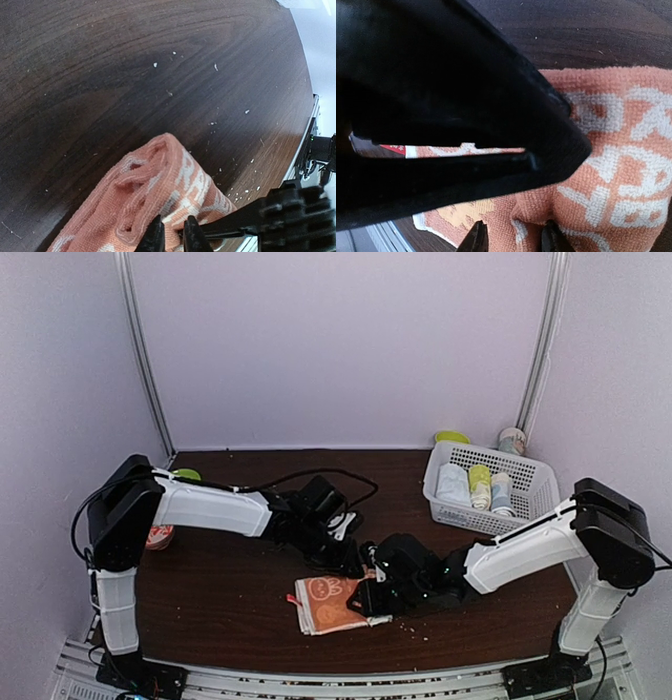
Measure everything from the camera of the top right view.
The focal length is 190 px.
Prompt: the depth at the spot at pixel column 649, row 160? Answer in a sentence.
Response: The camera is 47 mm from the spot at pixel column 649, row 160.

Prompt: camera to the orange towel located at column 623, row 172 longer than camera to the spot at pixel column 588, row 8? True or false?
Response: False.

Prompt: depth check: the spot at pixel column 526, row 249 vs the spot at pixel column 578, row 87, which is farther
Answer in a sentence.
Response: The spot at pixel column 526, row 249 is the more distant one.

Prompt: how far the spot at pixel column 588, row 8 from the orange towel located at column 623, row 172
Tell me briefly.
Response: Looks like 95 mm.

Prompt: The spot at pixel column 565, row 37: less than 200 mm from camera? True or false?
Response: True.

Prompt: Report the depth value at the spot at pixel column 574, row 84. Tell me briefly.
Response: Approximately 60 mm.

